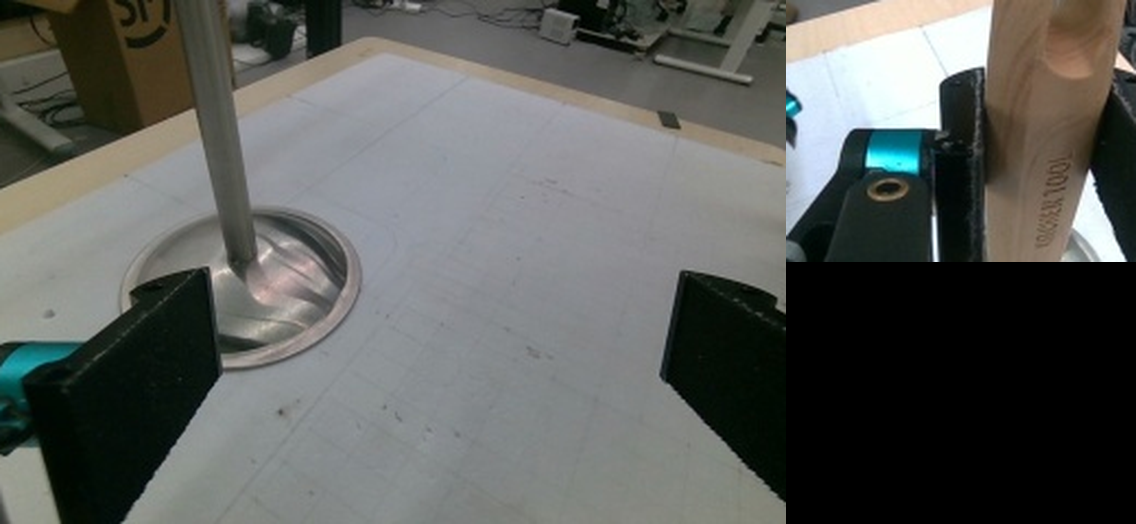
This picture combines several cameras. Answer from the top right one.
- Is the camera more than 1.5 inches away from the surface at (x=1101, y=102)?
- Yes.
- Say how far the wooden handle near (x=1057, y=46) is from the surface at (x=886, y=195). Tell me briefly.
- Somewhere around 1.6 inches.
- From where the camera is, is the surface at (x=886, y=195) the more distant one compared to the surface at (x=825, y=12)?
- No.
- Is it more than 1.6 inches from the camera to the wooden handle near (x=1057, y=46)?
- Yes.
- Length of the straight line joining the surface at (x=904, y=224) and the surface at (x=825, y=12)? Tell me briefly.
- roughly 67.3 inches
